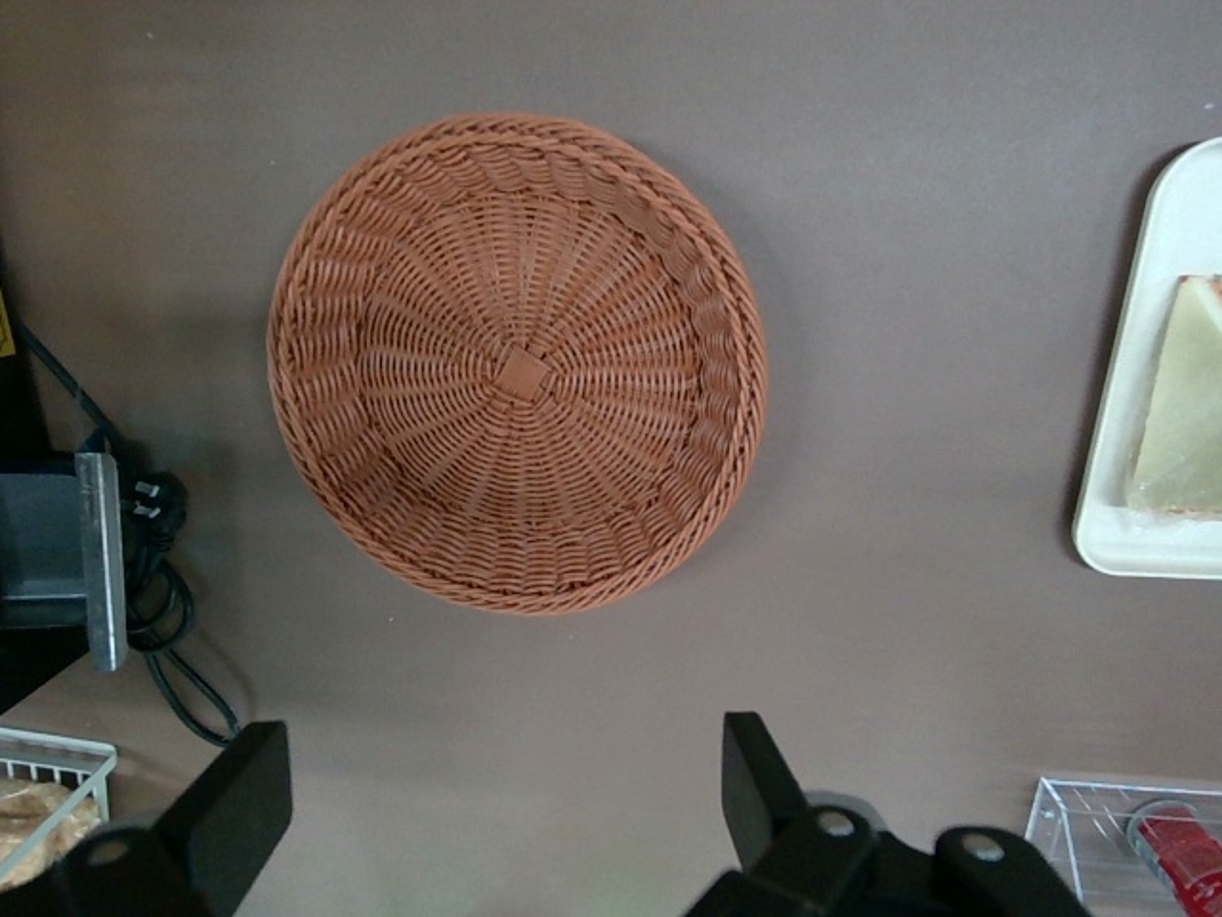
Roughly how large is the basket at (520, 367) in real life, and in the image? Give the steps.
Actual size ≈ 29.0 cm
Opposite edges: (516, 115), (516, 612)
Size in pixels = 612 - 115 = 497 px
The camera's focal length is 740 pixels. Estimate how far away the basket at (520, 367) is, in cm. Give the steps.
Distance from the camera = focal length × actual size / size in pixels = 740 × 29.0 / 497 = 43.2 cm
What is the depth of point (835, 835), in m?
0.101
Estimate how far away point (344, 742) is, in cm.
58.7
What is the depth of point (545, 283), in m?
0.448
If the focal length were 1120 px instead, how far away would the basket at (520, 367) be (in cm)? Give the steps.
Distance from the camera = focal length × actual size / size in pixels = 1120 × 29.0 / 497 = 65.4 cm
